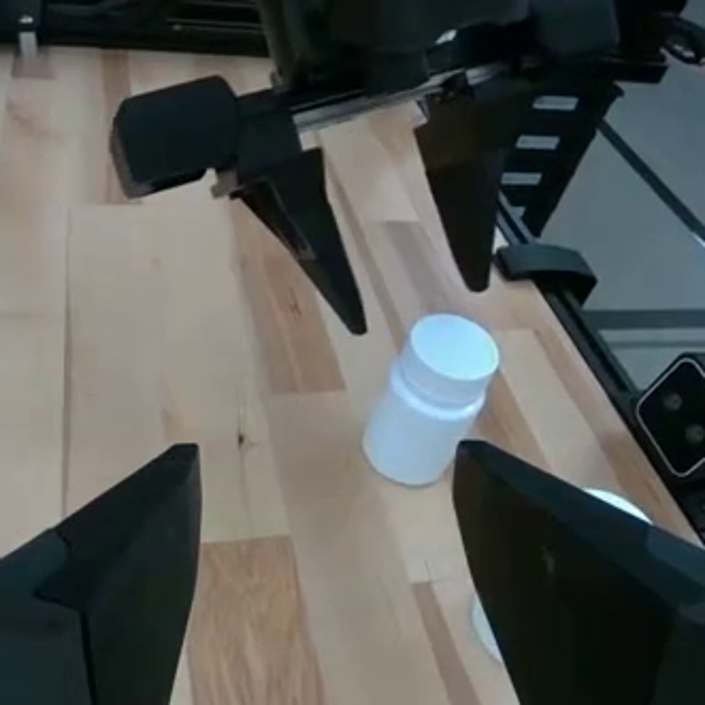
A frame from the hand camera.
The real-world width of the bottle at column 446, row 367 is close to 4 centimeters.
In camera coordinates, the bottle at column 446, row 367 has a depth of 26 centimeters.
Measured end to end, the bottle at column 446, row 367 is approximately 8 centimeters.
